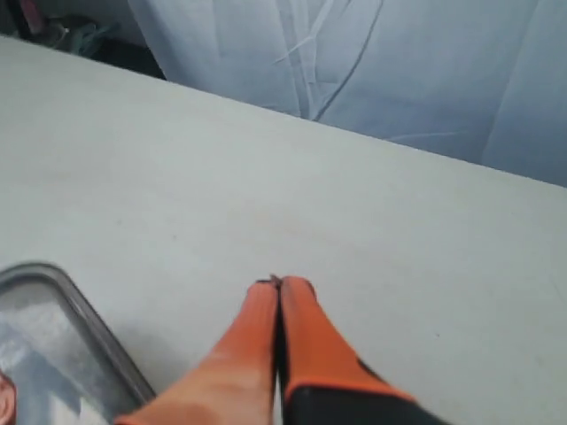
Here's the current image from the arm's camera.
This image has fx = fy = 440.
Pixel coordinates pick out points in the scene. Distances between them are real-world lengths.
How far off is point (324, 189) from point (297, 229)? 2.6 in
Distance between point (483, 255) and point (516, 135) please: 7.3 in
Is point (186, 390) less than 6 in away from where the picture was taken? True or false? true
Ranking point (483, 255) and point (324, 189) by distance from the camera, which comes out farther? point (324, 189)
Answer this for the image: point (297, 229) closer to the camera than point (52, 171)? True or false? true
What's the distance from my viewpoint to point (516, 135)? 20.8 in
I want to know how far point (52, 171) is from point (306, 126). 12.5 in
